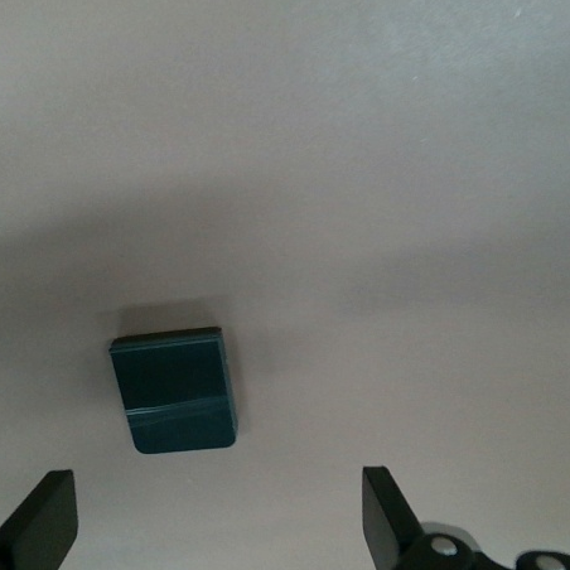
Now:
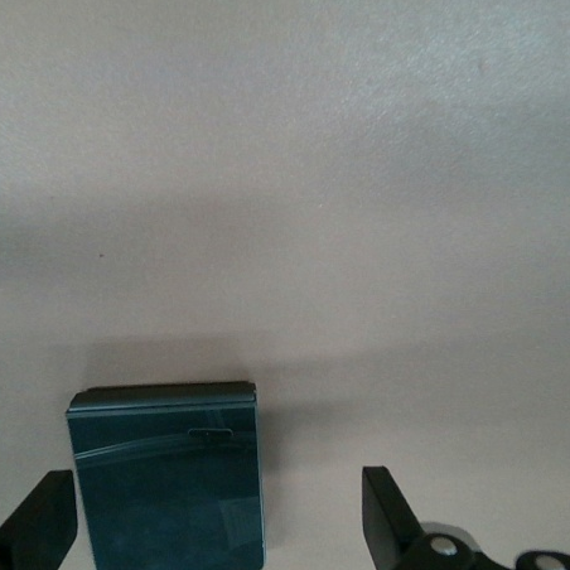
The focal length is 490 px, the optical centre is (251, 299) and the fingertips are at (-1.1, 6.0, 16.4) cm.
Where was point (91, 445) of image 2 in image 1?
[126, 368]
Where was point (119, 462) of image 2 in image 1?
[143, 378]
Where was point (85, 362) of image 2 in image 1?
[119, 320]
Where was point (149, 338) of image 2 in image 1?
[156, 303]
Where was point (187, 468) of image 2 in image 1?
[183, 380]
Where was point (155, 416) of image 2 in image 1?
[161, 349]
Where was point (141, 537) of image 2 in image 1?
[160, 424]
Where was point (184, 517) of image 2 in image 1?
[184, 410]
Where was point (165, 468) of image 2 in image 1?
[171, 379]
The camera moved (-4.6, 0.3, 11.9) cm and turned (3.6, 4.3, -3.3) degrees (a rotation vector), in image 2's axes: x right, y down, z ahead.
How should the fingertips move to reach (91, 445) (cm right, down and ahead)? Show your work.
Match in image 1: (126, 368)
Lens distortion: small
With the camera's turn undone = (126, 368) rotated by (-3.6, -4.3, 3.3) degrees = (80, 393)
Disparity in y = 393 - 445 = -52 px
Pixels from centre = 393 - 299 = 94 px
Depth = (focal length × move down - pixels from centre × move ahead) / disparity = (490 × 0.3 - 94 × 11.9) / (-52) = (147 - 1118.6) / (-52) = -971.6 / (-52) = 18.7 cm
Right of the camera = (x - centre x) × depth / focal length = (91 - 251) × 18.7 / 490 = -6.1 cm
Down from the camera = (y - centre y) × depth / focal length = (445 - 299) × 18.7 / 490 = 5.6 cm
Offset = (right, down, depth) - fingertips = (-6.1, 5.6, 18.7) - (-1.1, 6.0, 16.4) = (-5.0, -0.4, 2.3) cm
Between the fingers? no
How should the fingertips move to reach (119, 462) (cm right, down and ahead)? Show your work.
Match in image 1: (143, 378)
Lens distortion: small
With the camera's turn undone = (143, 378) rotated by (-3.6, -4.3, 3.3) degrees = (97, 404)
Disparity in y = 404 - 462 = -58 px
Pixels from centre = 404 - 299 = 105 px
Depth = (focal length × move down - pixels from centre × move ahead) / disparity = (490 × 0.3 - 105 × 11.9) / (-58) = (147 - 1249.5) / (-58) = -1102.5 / (-58) = 19.0 cm
Right of the camera = (x - centre x) × depth / focal length = (119 - 251) × 19.0 / 490 = -5.1 cm
Down from the camera = (y - centre y) × depth / focal length = (462 - 299) × 19.0 / 490 = 6.3 cm
Offset = (right, down, depth) - fingertips = (-5.1, 6.3, 19.0) - (-1.1, 6.0, 16.4) = (-4.0, 0.3, 2.6) cm
Between the fingers? no
